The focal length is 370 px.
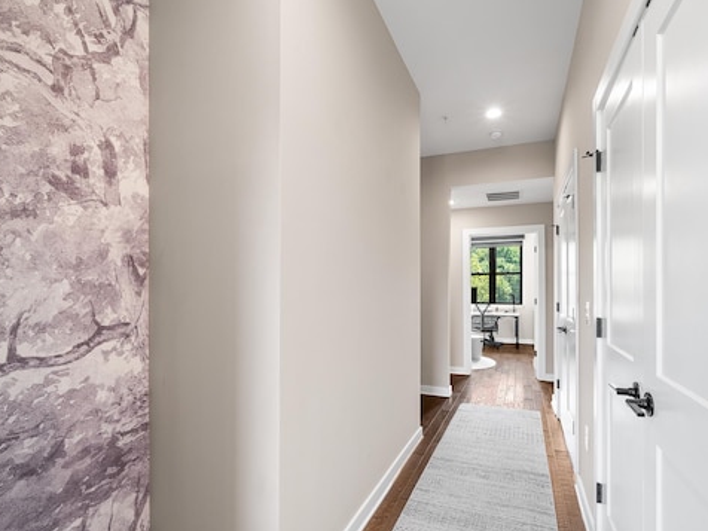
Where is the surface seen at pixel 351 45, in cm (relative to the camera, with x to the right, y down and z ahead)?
(0, -107, 190)

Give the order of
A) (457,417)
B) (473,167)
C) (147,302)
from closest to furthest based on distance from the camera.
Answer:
(147,302), (457,417), (473,167)

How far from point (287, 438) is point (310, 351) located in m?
0.31

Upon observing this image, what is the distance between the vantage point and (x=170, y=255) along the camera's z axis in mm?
1499

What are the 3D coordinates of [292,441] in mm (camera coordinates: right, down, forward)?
(-215, 636, 1330)

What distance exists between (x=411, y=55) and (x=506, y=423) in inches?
121

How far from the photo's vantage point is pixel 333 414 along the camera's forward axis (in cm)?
163

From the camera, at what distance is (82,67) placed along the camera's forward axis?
138cm

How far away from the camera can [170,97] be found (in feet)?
5.04

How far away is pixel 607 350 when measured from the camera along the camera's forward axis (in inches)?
57.3

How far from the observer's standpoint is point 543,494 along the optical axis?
207cm

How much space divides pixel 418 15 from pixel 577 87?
1064 mm

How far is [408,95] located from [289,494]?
8.54 ft

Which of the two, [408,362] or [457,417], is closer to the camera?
[408,362]

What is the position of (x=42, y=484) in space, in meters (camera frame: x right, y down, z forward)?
(-0.97, 0.69, 1.22)

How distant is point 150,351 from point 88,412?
0.28 metres

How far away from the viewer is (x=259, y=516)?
1.28 m

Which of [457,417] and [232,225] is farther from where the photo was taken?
[457,417]

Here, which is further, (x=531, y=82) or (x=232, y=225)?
(x=531, y=82)

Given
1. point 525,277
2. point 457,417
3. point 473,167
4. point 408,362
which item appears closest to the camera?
point 408,362

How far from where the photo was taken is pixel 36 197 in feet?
4.08

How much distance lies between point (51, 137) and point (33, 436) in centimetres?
93

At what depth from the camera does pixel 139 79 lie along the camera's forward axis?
5.12ft
